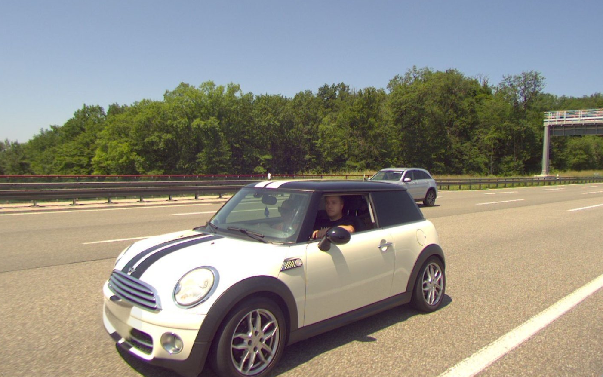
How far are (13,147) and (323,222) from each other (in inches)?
2745

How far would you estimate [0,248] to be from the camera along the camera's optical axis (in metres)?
7.74

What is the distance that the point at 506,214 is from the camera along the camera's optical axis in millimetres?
15763

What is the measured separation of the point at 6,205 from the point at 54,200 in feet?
5.34

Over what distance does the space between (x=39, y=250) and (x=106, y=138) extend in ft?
220

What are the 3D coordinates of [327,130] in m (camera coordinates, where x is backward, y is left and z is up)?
(-78.76, -4.63, 10.33)

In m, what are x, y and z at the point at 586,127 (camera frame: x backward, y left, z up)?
(-58.35, -36.72, 7.74)

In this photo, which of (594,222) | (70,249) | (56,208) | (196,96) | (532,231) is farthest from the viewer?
(196,96)

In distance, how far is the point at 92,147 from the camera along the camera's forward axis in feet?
251

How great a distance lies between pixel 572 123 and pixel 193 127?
52.6 metres

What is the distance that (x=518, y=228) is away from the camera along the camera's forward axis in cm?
1174

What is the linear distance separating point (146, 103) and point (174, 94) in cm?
587

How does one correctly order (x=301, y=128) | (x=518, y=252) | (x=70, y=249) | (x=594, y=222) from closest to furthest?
(x=70, y=249), (x=518, y=252), (x=594, y=222), (x=301, y=128)

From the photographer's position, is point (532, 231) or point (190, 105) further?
point (190, 105)

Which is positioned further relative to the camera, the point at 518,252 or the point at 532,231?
the point at 532,231

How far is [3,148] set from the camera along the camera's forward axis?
5554cm

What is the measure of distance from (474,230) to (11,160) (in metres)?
55.7

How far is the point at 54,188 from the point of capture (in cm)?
1490

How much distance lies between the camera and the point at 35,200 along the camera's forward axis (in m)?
14.5

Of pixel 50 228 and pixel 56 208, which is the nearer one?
pixel 50 228

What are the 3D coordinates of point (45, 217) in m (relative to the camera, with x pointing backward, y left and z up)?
(-12.86, 8.06, -0.88)

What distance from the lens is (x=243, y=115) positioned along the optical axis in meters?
69.4

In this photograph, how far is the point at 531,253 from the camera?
8.25m
